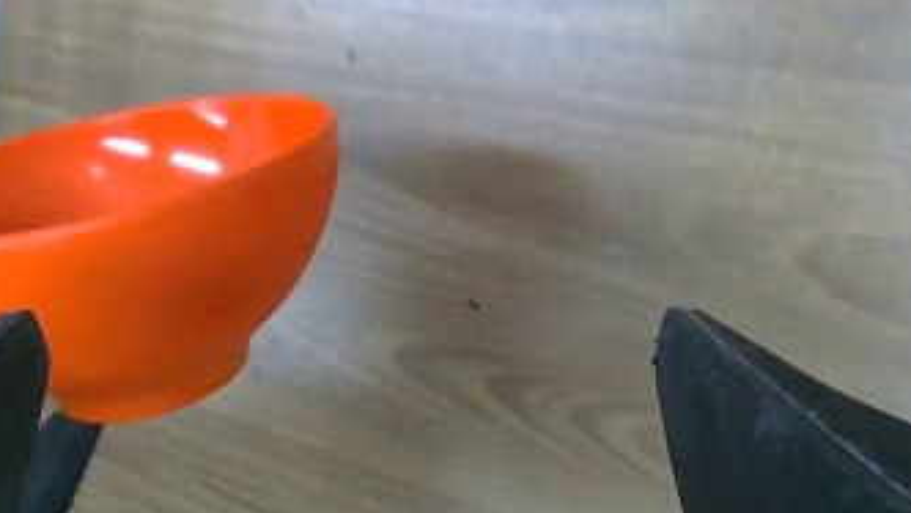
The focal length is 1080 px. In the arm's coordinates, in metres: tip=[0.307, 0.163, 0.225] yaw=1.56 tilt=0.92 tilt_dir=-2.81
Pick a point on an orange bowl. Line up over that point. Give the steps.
Orange bowl: pixel (152, 231)
Where the gripper would land: (640, 241)
Offset right in the picture ~ -0.056 m
Offset up in the picture ~ 0.011 m
Picture right, in the arm's axes = (cos(yaw), sin(yaw)) = (cos(1.56), sin(1.56)) = (0.011, 1.000)
Picture up, in the arm's axes = (-sin(yaw), cos(yaw)) = (-1.000, 0.011)
Move = offset right * picture right + offset up * picture up = -0.056 * (0.011, 1.000) + 0.011 * (-1.000, 0.011) = (-0.012, -0.056) m
Target = tip + move = (0.307, 0.163) + (-0.012, -0.056) = (0.295, 0.107) m
Distance to move = sqrt((-0.012)**2 + (-0.056)**2) = 0.057 m
Lined up before moving (within 0.02 m)? 0.057 >= 0.02, so no
